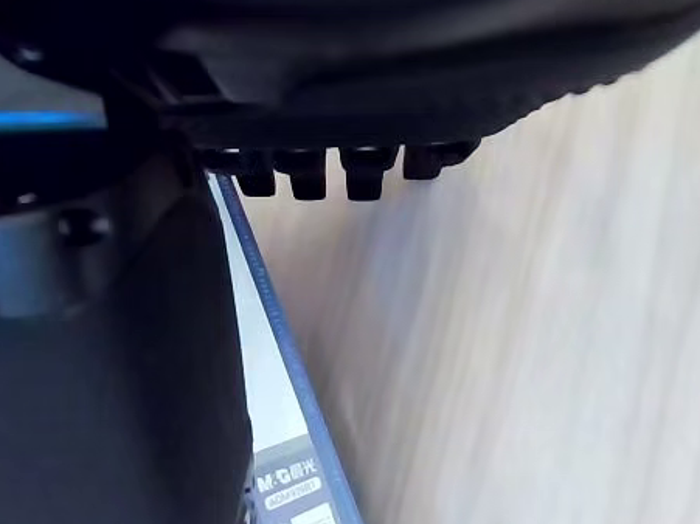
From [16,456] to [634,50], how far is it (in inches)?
3.17

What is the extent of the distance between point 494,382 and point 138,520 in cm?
11.9

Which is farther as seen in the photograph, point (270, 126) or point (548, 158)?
point (548, 158)

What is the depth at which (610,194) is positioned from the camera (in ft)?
0.449

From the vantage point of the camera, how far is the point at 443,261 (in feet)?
0.555

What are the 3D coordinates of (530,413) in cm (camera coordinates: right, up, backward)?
(5.3, -4.5, -13.9)

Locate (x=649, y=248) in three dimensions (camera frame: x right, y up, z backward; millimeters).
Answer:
(77, 3, -127)

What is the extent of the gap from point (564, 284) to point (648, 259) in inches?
0.86

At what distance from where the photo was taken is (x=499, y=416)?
14.5 centimetres

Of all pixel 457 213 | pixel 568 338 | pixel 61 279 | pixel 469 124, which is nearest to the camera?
pixel 61 279

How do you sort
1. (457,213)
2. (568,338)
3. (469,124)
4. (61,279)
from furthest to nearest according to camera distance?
(457,213) > (568,338) > (469,124) > (61,279)

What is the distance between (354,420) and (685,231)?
0.123 m

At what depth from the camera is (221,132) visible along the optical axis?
61mm

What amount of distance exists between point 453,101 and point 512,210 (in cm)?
10.3

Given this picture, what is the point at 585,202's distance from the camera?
0.141 m

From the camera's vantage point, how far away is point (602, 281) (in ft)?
0.439

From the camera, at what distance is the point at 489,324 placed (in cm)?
15.4

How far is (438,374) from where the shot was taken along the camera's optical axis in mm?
162

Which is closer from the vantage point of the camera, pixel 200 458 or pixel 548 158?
pixel 200 458

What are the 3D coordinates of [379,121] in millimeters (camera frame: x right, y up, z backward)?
(4, 19, -64)

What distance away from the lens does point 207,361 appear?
0.060 metres

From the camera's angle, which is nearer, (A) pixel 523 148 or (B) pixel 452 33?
(B) pixel 452 33

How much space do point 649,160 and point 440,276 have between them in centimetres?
6.9
